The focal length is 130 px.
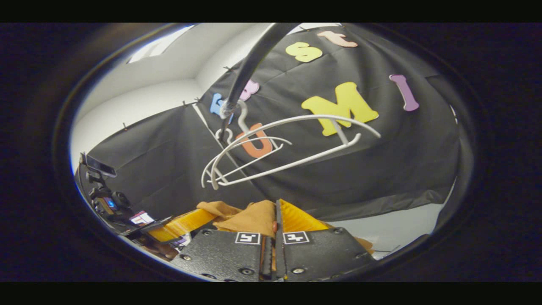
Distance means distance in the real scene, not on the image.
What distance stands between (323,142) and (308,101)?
30.2cm

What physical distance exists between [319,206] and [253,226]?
1.105 m

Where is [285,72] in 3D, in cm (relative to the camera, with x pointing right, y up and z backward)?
(8.6, 63.9, -58.8)

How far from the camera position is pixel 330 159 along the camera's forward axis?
79.6 centimetres

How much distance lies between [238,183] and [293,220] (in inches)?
37.55

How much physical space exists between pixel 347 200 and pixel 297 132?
2.615 feet

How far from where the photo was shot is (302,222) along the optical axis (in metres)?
0.100

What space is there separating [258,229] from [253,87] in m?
0.866

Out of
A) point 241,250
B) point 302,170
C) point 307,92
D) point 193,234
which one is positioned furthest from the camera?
point 302,170

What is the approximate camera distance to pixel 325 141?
75.1cm

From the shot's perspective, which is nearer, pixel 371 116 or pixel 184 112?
pixel 371 116

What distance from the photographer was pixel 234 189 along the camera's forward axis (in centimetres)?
104.4

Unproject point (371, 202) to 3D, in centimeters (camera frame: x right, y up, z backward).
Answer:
(89.8, -40.9, -80.6)

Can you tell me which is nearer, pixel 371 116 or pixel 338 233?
pixel 338 233

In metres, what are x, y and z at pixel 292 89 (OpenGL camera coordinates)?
(0.124, 0.490, -0.629)

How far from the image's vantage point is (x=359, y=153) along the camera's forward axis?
71.4 cm

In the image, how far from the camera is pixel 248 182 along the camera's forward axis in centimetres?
98.1

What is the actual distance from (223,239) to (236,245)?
0.011m

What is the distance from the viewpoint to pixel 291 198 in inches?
40.20

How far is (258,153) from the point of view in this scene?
2.963ft

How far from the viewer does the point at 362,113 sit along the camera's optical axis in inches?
19.98

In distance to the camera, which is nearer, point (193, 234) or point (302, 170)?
point (193, 234)

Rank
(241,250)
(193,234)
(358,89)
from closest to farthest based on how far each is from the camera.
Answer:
(241,250) < (193,234) < (358,89)
